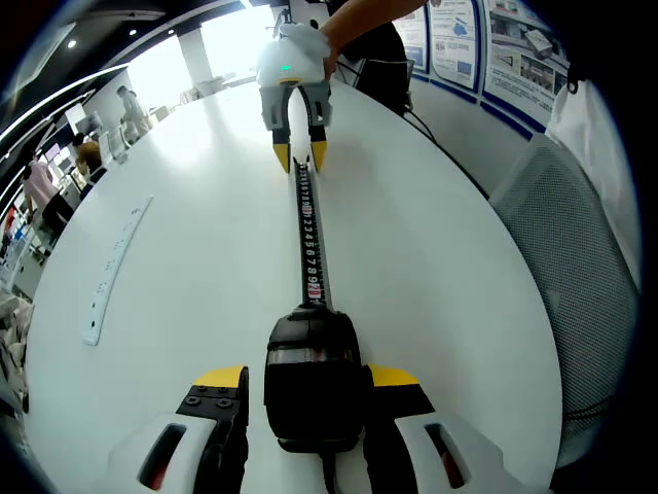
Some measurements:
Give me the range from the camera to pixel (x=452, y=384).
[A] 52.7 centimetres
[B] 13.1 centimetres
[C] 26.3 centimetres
[B]
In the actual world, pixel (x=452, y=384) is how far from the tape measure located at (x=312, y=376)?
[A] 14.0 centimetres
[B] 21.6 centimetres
[A]
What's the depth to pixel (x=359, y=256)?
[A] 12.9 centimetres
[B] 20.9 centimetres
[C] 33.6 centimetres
[B]
